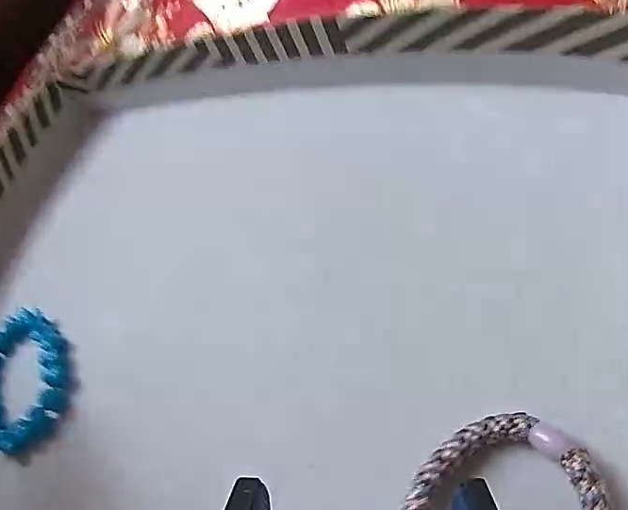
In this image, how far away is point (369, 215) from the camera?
19.8 centimetres

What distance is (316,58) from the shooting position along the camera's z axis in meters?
0.236

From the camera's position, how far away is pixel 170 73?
271 mm

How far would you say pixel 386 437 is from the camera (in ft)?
0.497

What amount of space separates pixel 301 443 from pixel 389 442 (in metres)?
0.026

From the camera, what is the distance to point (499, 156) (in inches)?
7.51

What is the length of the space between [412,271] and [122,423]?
0.367ft

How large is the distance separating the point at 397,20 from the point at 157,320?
0.467 feet

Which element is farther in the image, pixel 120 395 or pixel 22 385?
pixel 22 385

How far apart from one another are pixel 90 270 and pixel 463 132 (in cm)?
16.4

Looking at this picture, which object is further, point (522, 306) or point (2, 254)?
point (2, 254)

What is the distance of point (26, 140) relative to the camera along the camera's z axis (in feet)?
0.958

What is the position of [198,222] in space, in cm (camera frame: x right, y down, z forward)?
(-4.6, -1.3, 23.0)

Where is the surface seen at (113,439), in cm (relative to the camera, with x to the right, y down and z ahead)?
(-7.1, 6.2, 18.8)

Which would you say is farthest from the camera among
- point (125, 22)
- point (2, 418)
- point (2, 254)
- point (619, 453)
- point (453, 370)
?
point (125, 22)

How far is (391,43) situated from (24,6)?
504mm

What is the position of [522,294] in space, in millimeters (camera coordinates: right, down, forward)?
(60, 10, 160)

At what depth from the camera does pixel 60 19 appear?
1.890 feet

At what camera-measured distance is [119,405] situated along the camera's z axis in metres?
0.195

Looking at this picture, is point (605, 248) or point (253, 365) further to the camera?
point (253, 365)

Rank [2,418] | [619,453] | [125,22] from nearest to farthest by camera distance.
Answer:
[619,453] → [2,418] → [125,22]

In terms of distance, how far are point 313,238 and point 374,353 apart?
0.052 m

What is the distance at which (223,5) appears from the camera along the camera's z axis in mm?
323
